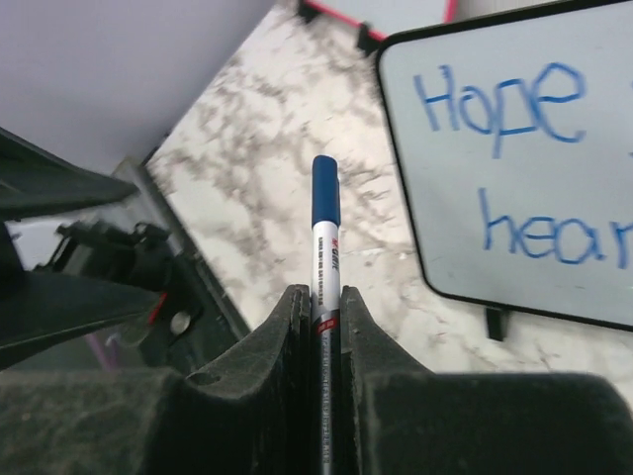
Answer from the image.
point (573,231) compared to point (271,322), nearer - Point (271,322).
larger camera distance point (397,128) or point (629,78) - Point (397,128).
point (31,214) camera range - 15.5cm.
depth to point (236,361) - 8.0cm.
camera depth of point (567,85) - 21.4cm.
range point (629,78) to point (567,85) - 2.7cm.
